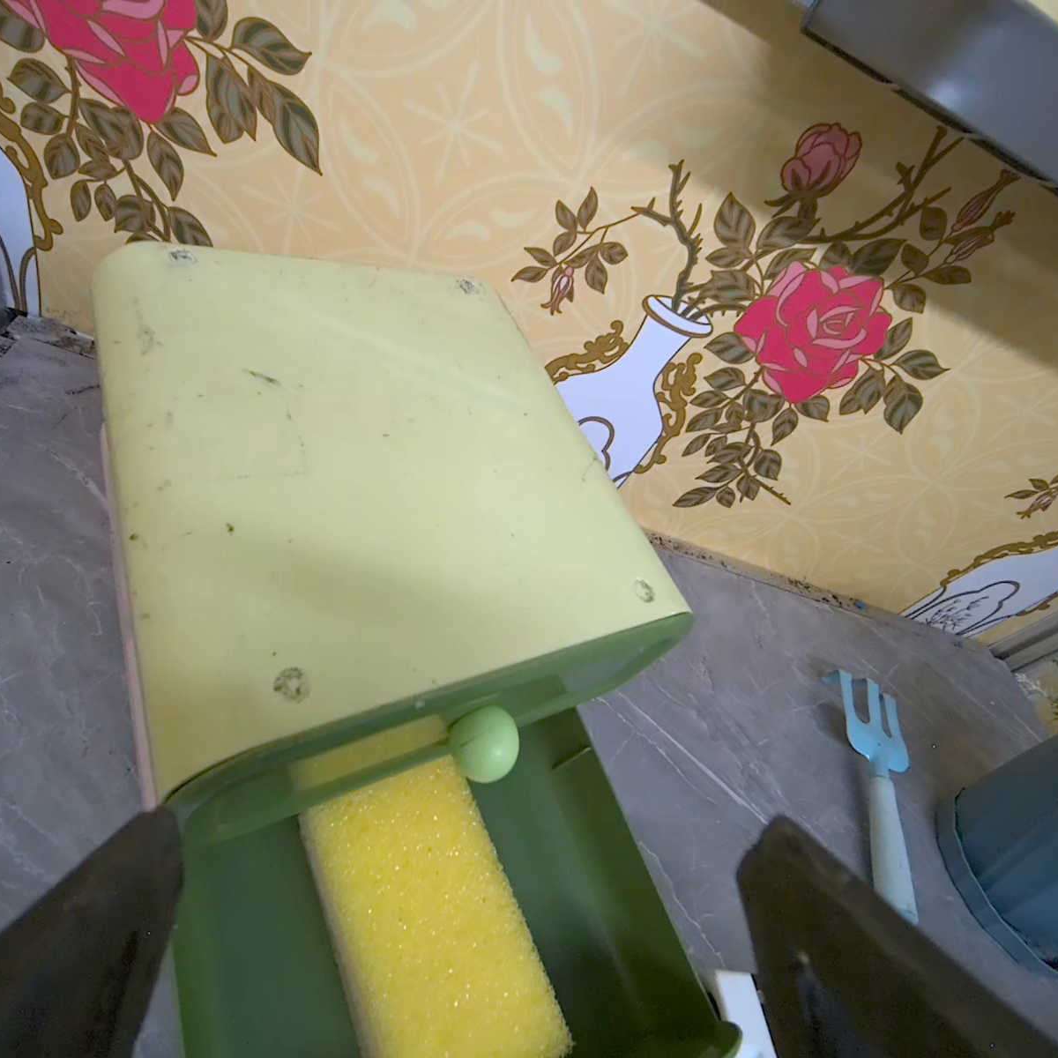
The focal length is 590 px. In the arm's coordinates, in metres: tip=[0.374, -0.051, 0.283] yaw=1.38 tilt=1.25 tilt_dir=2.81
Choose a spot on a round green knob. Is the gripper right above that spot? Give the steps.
Round green knob: pixel (484, 733)
Going straight down, the gripper lands at: (239, 1016)
Gap right in the picture ≈ 0.046 m
Gap up in the picture ≈ 0.060 m
Picture right, in the arm's axes = (cos(yaw), sin(yaw)) = (cos(1.38), sin(1.38)) = (0.190, 0.982)
Picture up, in the arm's axes = (-sin(yaw), cos(yaw)) = (-0.982, 0.190)
Move = gap right * picture right + gap up * picture up = 0.046 * (0.190, 0.982) + 0.060 * (-0.982, 0.190) = (-0.050, 0.057) m
Goal = tip + move = (0.374, -0.051) + (-0.050, 0.057) = (0.324, 0.006) m
Length of the move = sqrt((-0.050)^2 + 0.057^2) = 0.076 m
Lined up (within 0.02 m)? 0.076 >= 0.02, so no
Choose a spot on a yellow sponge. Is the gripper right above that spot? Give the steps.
Yellow sponge: pixel (449, 989)
Going straight down, the gripper lands at: (239, 1016)
Gap right in the picture ≈ 0.068 m
Gap up in the picture ≈ 0.002 m
Picture right, in the arm's axes = (cos(yaw), sin(yaw)) = (cos(1.38), sin(1.38)) = (0.190, 0.982)
Picture up, in the arm's axes = (-sin(yaw), cos(yaw)) = (-0.982, 0.190)
Move = gap right * picture right + gap up * picture up = 0.068 * (0.190, 0.982) + 0.002 * (-0.982, 0.190) = (0.011, 0.067) m
Goal = tip + move = (0.374, -0.051) + (0.011, 0.067) = (0.385, 0.016) m
Length of the move = sqrt(0.011^2 + 0.067^2) = 0.068 m
Lined up (within 0.02 m)? 0.068 >= 0.02, so no
